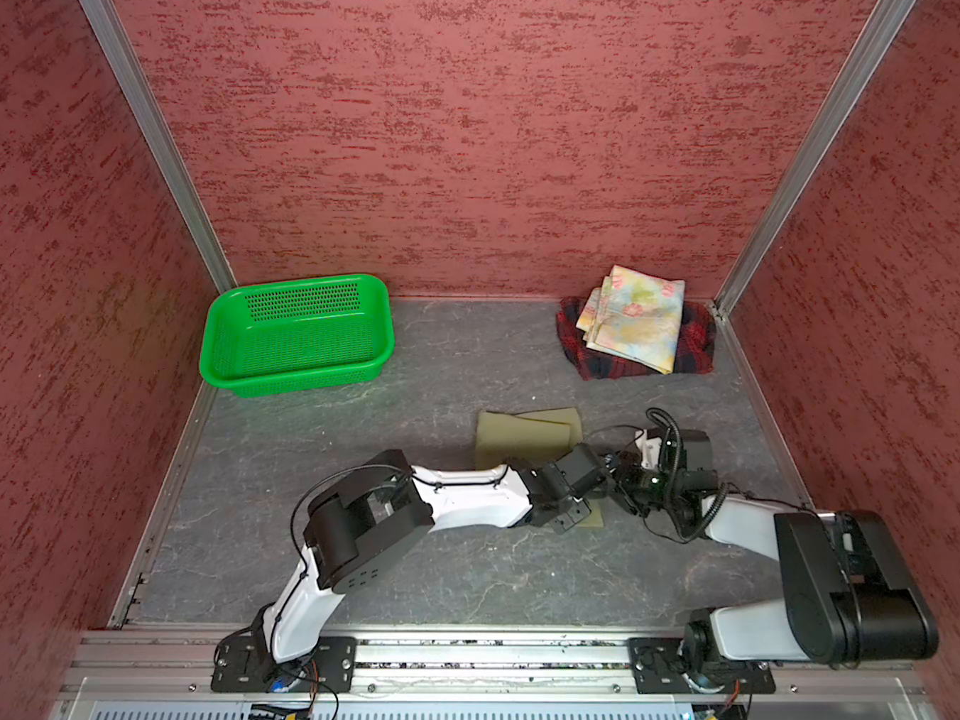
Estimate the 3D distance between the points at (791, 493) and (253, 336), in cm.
114.5
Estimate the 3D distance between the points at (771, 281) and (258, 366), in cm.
112.1
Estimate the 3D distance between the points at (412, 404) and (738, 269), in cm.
80.8
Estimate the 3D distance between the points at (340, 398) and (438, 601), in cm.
44.3
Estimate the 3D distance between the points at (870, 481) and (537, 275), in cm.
73.1
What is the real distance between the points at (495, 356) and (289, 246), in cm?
52.3
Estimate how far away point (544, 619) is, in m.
0.80
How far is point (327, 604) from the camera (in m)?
0.58
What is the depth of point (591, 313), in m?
1.12
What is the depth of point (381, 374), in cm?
109.6
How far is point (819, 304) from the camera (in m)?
0.97
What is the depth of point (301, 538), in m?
0.87
